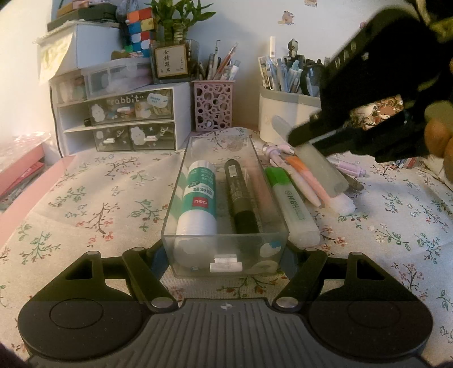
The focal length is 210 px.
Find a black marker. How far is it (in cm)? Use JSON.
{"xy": [243, 198], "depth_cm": 16.7}
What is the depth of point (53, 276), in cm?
11.5
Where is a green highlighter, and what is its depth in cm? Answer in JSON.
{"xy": [291, 204], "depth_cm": 18.4}
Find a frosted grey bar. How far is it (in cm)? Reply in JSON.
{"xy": [320, 167], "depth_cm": 15.1}
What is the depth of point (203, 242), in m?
0.112
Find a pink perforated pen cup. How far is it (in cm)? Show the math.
Location: (214, 104)
Edges: (194, 106), (232, 106)
Size in pixels = 232 - 194 = 38 px
Real size ~ 6.7 cm
Distance = focal length * real size / size in pixels = 210 * 6.7 / 38 = 37.0 cm
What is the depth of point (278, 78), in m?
0.261
